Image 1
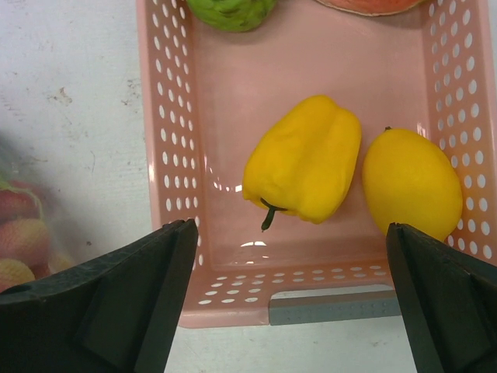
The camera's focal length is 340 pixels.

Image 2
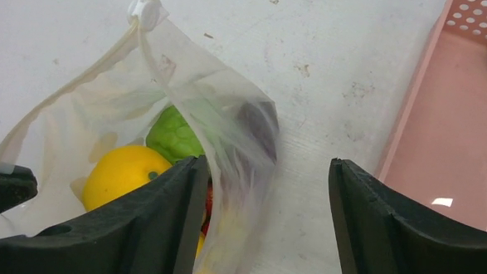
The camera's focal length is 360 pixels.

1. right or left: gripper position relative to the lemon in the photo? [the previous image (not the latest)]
Left.
